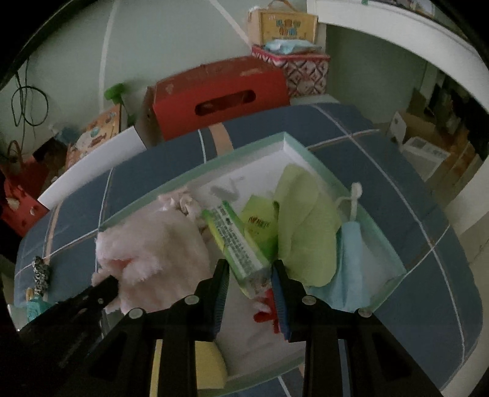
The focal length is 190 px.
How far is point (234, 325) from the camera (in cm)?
15.9
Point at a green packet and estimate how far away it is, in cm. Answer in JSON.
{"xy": [250, 266], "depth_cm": 11.0}
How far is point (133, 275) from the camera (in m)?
0.127
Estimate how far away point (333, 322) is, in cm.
6.3
